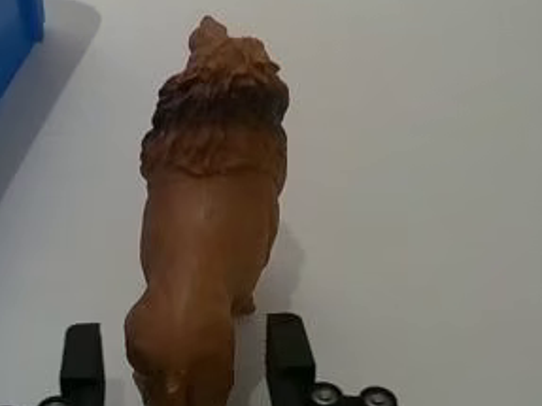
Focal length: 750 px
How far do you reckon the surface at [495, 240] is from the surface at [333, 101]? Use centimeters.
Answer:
7.2 centimeters
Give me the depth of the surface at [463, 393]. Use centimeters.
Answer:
19.4 centimeters
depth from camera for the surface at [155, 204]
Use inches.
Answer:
6.5 inches
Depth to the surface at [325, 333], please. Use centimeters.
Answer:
20.0 centimeters
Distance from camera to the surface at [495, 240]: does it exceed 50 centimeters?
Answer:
nope
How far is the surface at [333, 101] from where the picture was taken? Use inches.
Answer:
10.3 inches
